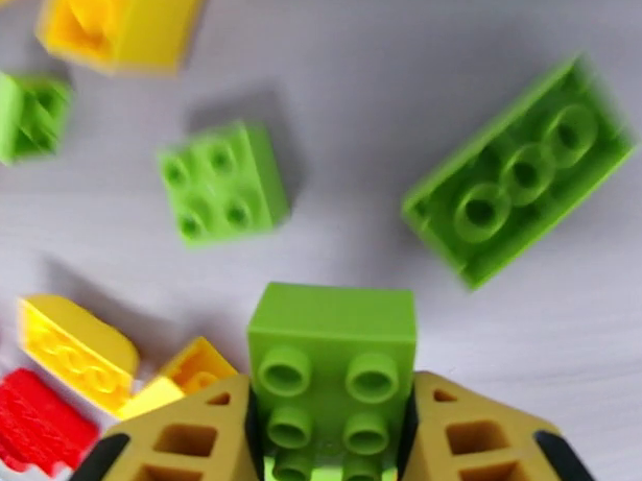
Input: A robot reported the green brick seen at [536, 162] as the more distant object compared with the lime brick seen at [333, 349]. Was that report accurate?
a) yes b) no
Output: a) yes
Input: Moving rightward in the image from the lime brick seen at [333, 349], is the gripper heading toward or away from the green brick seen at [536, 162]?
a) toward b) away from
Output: a) toward
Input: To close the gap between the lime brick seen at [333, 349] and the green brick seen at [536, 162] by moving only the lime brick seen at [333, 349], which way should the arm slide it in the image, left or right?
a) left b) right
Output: b) right
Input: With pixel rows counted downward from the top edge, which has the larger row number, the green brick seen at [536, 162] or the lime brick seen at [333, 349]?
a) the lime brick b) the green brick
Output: a) the lime brick
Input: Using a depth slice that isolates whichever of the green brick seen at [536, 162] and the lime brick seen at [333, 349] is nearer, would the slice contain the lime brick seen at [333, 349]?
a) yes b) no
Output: a) yes
